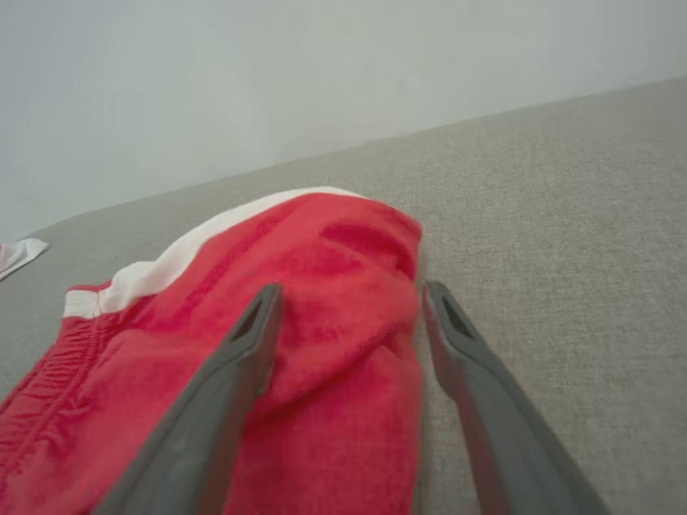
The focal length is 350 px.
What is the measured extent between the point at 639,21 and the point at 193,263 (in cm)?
45.1

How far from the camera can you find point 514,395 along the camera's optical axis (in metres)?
0.07

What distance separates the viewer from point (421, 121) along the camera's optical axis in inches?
17.45

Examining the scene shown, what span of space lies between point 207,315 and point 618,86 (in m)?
0.46

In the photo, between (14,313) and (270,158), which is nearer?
(14,313)

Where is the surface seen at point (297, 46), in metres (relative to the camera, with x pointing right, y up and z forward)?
(-0.053, 0.246, 0.433)

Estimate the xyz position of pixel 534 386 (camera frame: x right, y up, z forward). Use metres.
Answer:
(0.062, -0.042, 0.107)

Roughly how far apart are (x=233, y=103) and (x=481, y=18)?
31.7 centimetres

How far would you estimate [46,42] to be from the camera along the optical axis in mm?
509

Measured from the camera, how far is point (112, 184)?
644mm

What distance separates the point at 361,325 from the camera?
113 millimetres

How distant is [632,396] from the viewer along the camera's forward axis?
9.5 centimetres

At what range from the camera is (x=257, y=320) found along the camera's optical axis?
93mm

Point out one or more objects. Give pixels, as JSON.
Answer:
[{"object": "garment", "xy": [308, 301]}]

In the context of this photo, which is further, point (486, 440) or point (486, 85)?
point (486, 85)

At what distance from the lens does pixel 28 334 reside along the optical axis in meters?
0.26

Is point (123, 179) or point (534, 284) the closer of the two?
point (534, 284)

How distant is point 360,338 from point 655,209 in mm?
141
